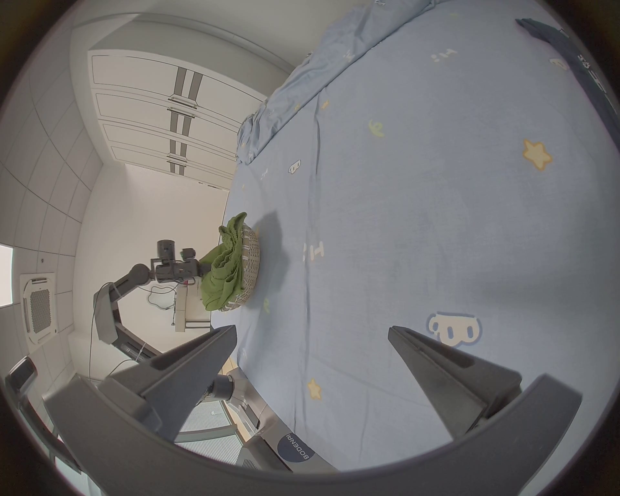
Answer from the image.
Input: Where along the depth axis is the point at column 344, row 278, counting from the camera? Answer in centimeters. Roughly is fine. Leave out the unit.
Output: 23
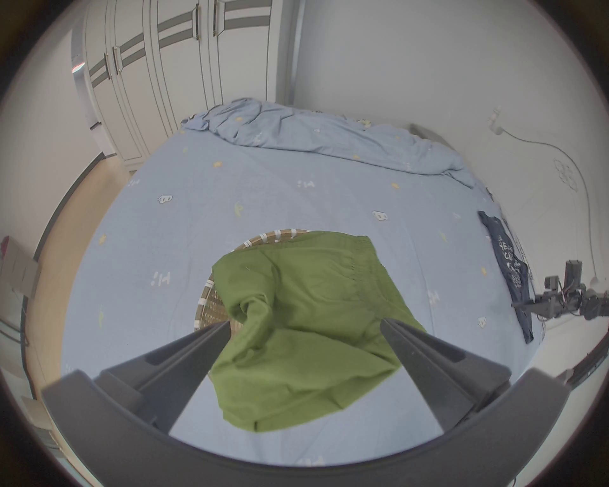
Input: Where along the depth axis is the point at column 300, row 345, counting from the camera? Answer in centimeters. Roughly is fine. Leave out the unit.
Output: 16
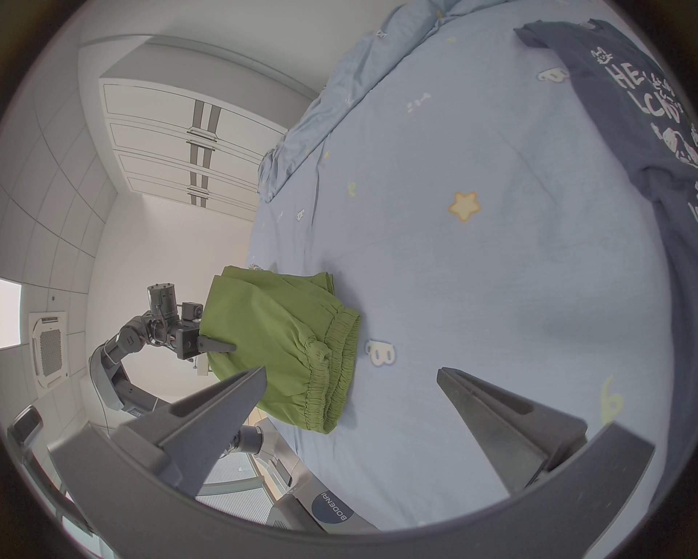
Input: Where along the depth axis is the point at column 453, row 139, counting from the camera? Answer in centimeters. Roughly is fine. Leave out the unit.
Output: 19
